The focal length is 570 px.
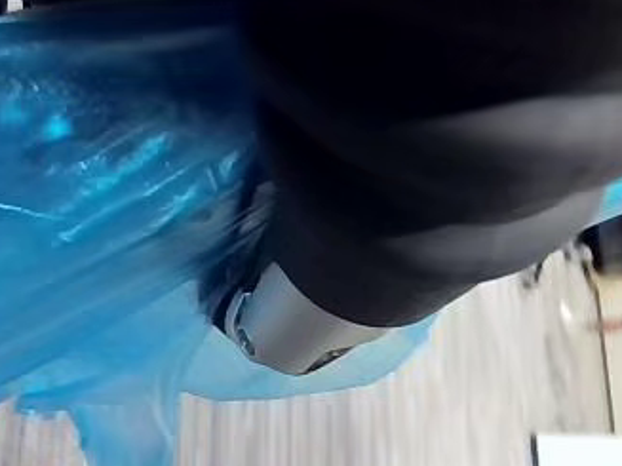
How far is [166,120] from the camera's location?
0.276ft

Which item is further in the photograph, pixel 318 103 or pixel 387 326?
pixel 387 326

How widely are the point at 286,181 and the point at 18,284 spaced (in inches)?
2.05

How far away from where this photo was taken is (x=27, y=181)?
0.083 meters

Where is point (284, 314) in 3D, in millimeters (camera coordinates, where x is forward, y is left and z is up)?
(102, 5, -15)

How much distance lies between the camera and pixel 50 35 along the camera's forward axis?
0.246 ft

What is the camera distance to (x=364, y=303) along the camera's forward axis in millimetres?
87

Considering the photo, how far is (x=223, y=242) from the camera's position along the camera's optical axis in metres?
0.099

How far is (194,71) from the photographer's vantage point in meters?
0.080

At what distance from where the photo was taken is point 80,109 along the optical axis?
0.265ft

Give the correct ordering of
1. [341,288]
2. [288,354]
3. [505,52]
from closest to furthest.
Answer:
[505,52]
[341,288]
[288,354]

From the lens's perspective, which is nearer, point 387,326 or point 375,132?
point 375,132

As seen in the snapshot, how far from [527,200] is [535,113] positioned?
0.011 metres

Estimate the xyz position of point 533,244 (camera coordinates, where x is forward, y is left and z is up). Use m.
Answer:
(0.076, -0.027, -0.002)

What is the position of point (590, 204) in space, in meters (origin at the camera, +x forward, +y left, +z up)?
(0.077, -0.033, 0.003)

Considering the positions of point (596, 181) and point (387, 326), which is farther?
point (387, 326)

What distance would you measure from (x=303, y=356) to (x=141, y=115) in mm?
55

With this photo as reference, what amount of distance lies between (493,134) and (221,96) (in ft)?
0.136

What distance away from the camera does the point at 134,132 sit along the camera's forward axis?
84 millimetres

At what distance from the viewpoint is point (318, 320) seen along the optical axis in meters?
0.099

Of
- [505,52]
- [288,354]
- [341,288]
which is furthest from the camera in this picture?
[288,354]

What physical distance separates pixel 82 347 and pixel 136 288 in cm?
3.0
